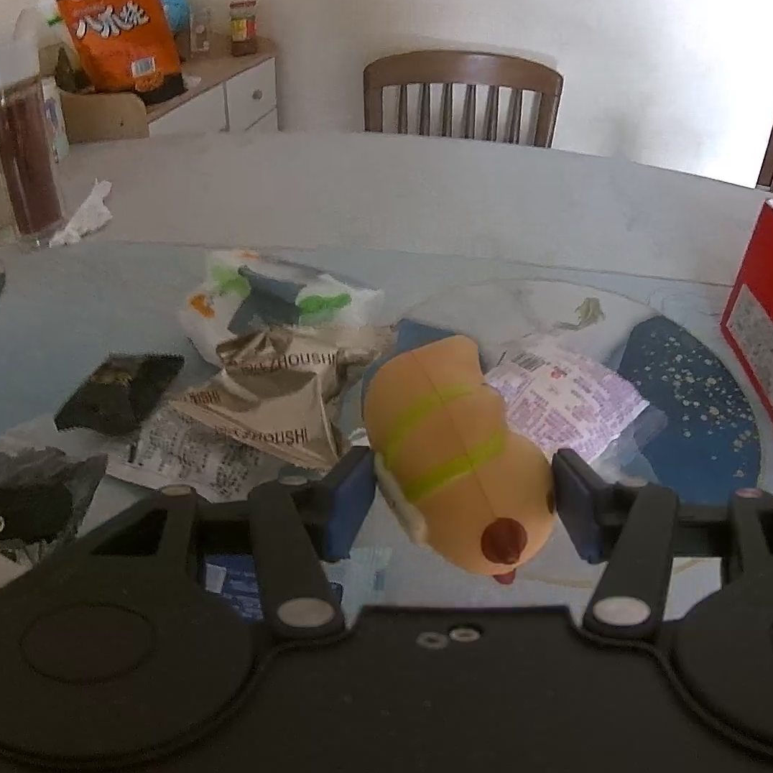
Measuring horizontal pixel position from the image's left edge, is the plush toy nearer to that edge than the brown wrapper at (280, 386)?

no

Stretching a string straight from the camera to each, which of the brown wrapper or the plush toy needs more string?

the brown wrapper

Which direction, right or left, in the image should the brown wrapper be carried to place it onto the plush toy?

right

